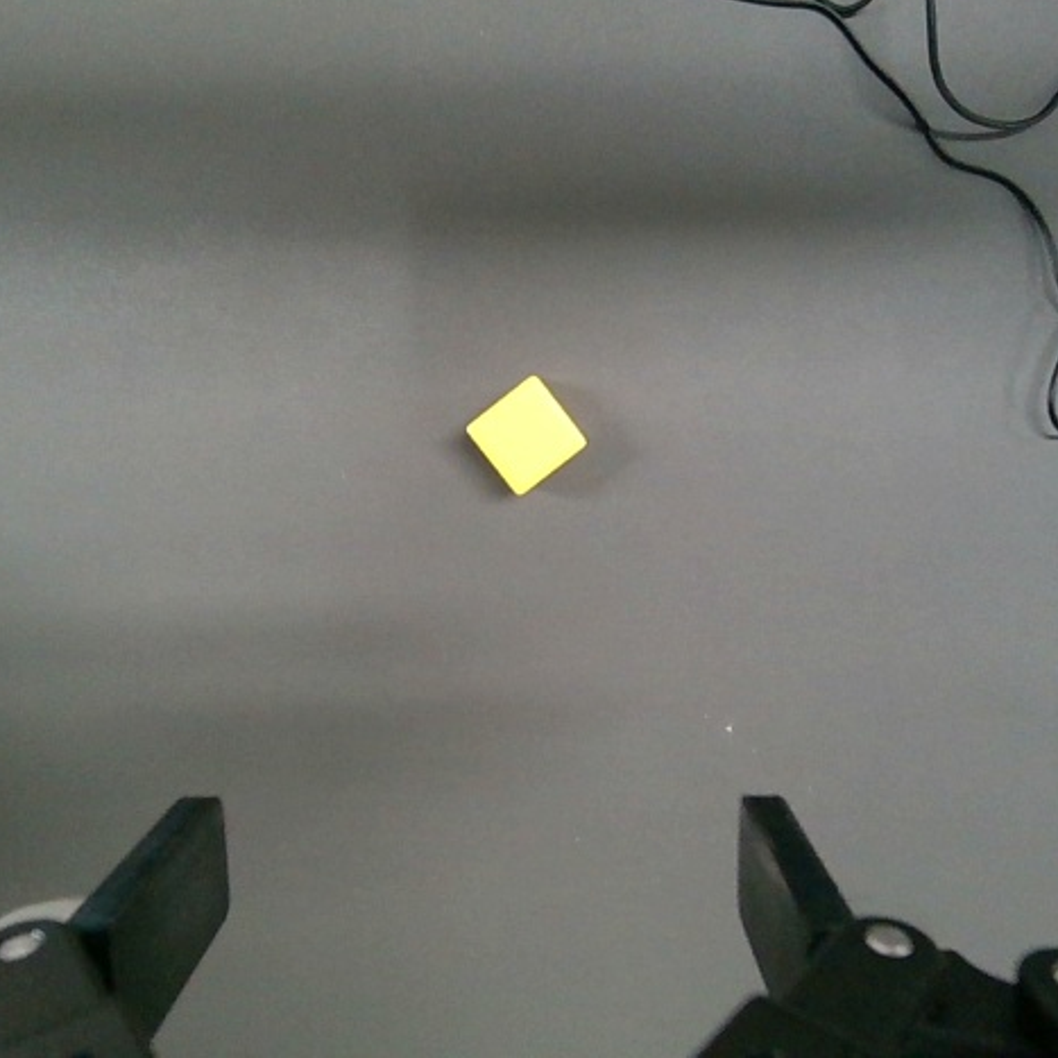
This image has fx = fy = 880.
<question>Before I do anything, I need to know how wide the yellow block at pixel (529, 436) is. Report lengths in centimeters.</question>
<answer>It measures about 5.0 centimeters.</answer>
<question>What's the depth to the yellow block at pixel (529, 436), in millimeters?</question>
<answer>About 500 millimeters.</answer>
